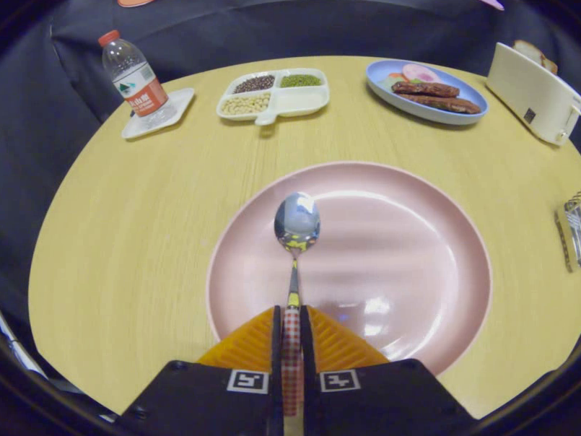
Straight-line distance, the pink plate at pixel <400, 263> to the spot at <98, 246>: 0.316 metres.
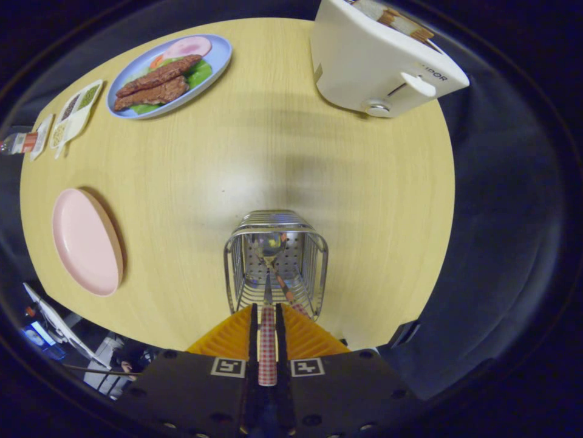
Straight-line distance, the round wooden table at pixel <264, 151> to the spot at <378, 308>: 0.329 metres.
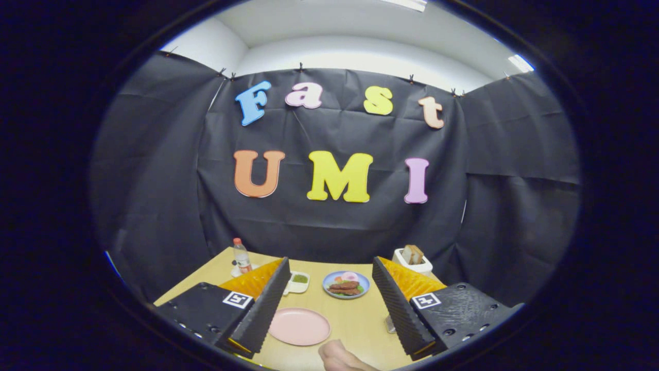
Straight-line distance, the spot at <235, 163> to the spot at <195, 224>: 0.553 metres.
